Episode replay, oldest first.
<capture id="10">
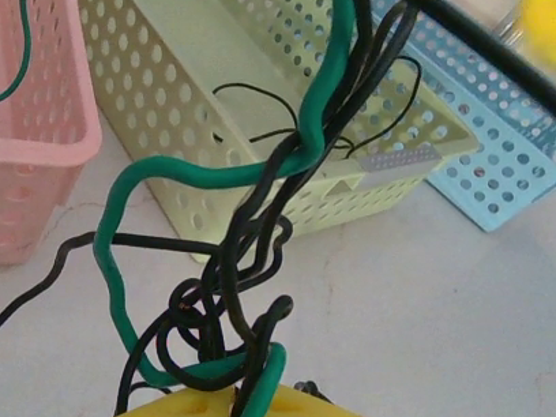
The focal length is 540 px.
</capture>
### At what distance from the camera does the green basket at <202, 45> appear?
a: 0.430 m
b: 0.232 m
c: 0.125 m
a: 0.430 m

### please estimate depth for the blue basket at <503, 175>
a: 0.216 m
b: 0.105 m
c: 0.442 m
c: 0.442 m

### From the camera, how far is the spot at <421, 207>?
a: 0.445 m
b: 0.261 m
a: 0.445 m

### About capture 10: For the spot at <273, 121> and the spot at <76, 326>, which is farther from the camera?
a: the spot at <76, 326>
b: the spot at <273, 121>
b: the spot at <273, 121>

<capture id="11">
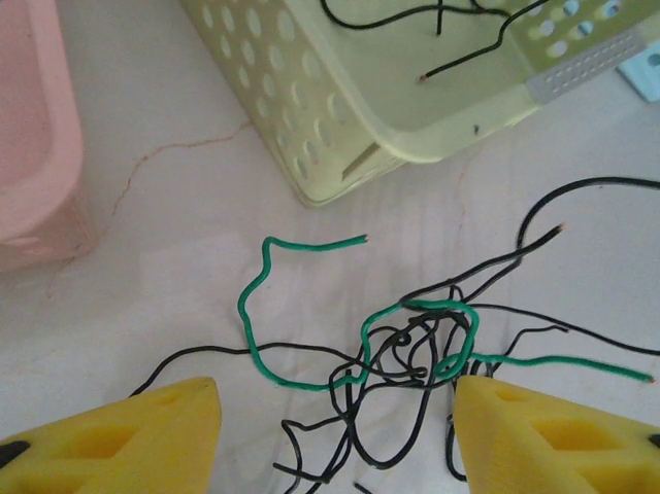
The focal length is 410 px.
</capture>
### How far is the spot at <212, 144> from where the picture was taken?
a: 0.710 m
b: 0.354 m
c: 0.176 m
c: 0.176 m

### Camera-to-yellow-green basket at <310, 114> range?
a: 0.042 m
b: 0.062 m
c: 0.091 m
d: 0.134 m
d: 0.134 m

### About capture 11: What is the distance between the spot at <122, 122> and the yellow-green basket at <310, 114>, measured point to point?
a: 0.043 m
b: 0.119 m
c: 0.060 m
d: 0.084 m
d: 0.084 m

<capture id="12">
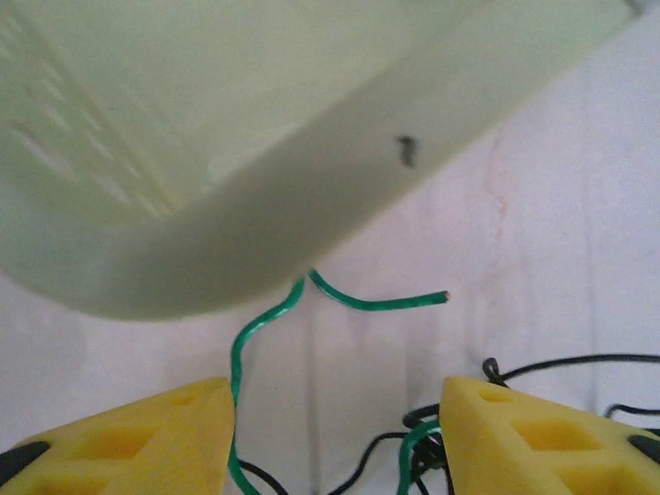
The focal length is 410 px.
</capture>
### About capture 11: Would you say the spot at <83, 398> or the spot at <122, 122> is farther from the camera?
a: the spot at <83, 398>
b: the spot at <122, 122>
b: the spot at <122, 122>

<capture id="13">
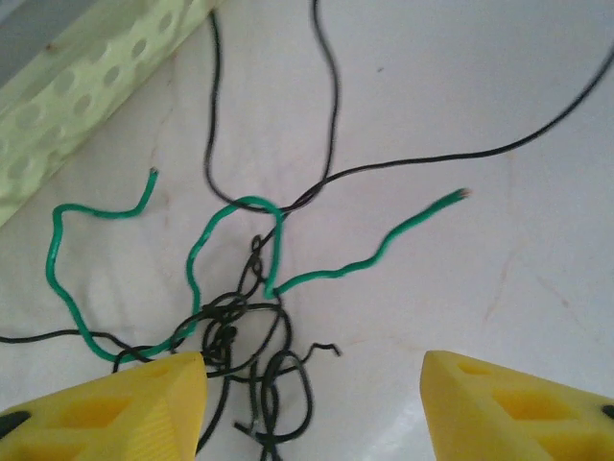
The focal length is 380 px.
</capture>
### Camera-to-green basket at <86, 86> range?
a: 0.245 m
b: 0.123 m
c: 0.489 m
b: 0.123 m

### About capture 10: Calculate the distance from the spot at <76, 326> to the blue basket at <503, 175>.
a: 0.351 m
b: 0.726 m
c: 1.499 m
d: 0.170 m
a: 0.351 m

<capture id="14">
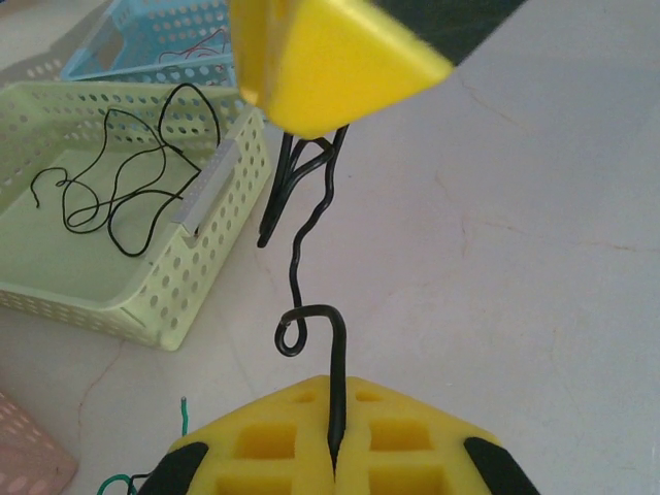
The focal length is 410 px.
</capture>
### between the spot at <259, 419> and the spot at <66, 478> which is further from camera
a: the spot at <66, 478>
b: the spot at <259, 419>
a: the spot at <66, 478>

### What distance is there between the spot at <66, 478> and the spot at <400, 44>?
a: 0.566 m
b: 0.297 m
b: 0.297 m

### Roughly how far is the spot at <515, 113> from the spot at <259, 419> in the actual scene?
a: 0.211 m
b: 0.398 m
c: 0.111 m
b: 0.398 m

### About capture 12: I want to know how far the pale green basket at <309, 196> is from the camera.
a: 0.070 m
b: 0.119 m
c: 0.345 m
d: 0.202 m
b: 0.119 m

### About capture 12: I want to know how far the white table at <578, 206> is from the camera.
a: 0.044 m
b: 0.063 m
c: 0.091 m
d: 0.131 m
d: 0.131 m

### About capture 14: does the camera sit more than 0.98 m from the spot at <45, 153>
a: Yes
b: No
b: No

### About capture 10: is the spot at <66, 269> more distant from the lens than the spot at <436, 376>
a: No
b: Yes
a: No

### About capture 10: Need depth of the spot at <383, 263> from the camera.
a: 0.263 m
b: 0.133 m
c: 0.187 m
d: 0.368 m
d: 0.368 m

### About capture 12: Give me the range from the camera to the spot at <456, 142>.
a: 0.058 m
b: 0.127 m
b: 0.127 m

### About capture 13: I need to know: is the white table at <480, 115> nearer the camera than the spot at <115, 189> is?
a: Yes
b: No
b: No

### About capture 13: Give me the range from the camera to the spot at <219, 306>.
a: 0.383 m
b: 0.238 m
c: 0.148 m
c: 0.148 m

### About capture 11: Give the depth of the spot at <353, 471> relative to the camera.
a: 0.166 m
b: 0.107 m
a: 0.166 m

